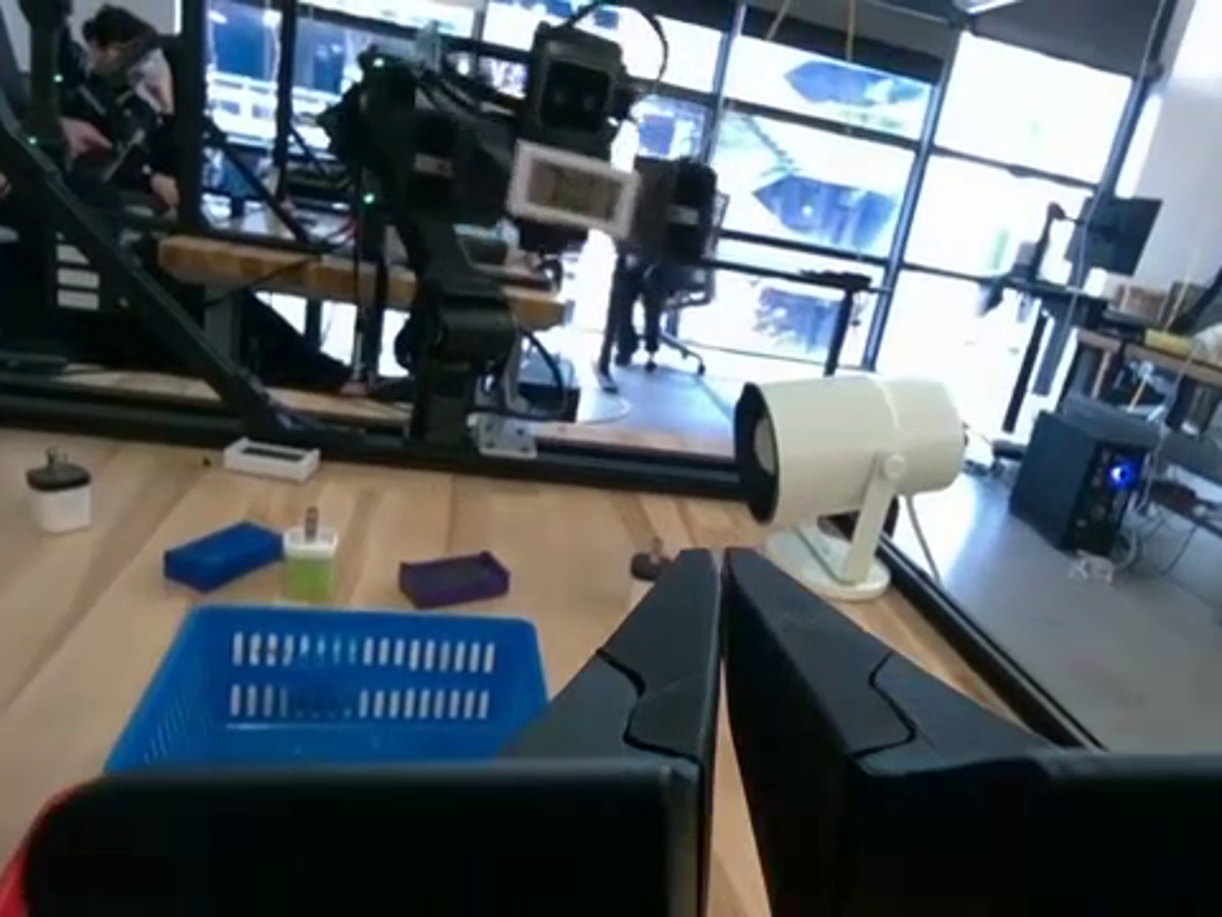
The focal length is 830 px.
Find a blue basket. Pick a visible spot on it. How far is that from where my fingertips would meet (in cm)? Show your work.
Where the fingertips would meet: pixel (736, 591), depth ~ 10.9 cm
Blue basket: pixel (288, 686), depth ~ 38.2 cm
Ahead = object depth - fingertip depth = 38.2 - 10.9 = 27.3 cm
Right of the fingertips ~ -18.0 cm
Down from the fingertips ~ 9.1 cm
Distance = sqrt(ahead**2 + right**2 + down**2) = sqrt(27.3**2 + (-18.0)**2 + 9.1**2) = 33.9 cm
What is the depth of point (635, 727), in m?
0.063
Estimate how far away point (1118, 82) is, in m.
4.130
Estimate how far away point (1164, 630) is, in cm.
280.0
